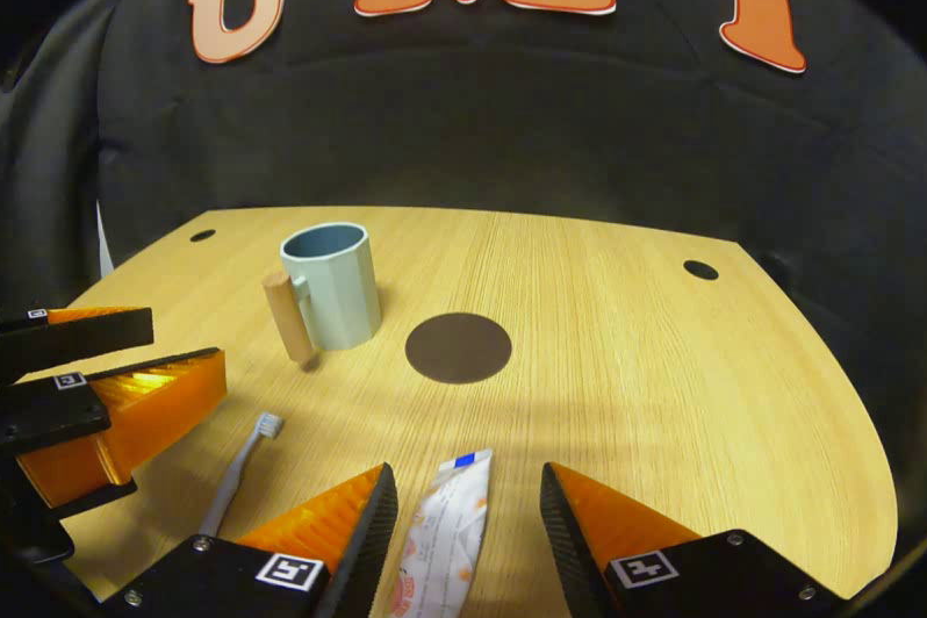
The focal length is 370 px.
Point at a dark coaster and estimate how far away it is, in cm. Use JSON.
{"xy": [455, 342], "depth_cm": 32.0}
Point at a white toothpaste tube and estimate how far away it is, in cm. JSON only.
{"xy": [445, 533], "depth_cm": 16.8}
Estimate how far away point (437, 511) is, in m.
0.18
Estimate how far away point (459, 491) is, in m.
0.19
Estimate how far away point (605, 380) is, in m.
0.28
